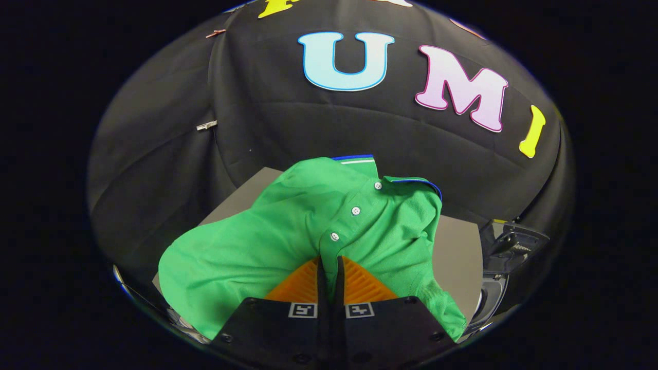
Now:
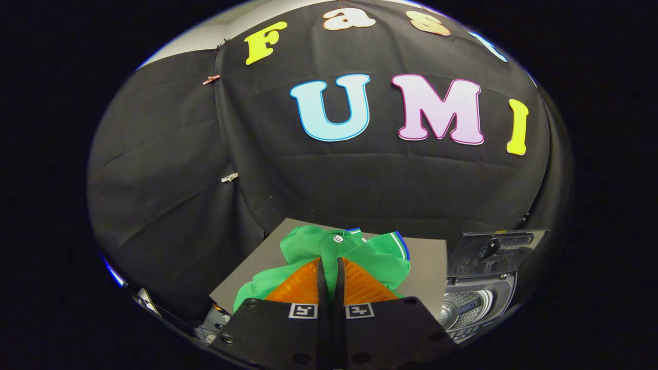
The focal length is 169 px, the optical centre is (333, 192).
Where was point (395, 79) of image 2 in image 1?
[423, 47]
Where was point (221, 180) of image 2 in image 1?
[196, 127]
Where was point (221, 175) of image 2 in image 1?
[198, 122]
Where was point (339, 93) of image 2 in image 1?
[356, 46]
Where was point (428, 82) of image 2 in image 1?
[458, 60]
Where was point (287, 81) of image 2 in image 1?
[298, 30]
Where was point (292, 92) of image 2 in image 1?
[300, 39]
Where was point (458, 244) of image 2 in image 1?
hidden
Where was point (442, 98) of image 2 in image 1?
[469, 78]
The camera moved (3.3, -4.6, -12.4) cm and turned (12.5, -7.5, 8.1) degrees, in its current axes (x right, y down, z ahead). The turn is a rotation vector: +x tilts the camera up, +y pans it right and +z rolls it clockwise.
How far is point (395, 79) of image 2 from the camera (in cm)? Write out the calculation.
Match in image 1: (423, 47)
Lens distortion: too large to triangulate
Estimated depth ≈ 46.9 cm
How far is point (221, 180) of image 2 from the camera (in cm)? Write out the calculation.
Match in image 1: (196, 127)
Lens distortion: too large to triangulate
Estimated depth ≈ 80.0 cm
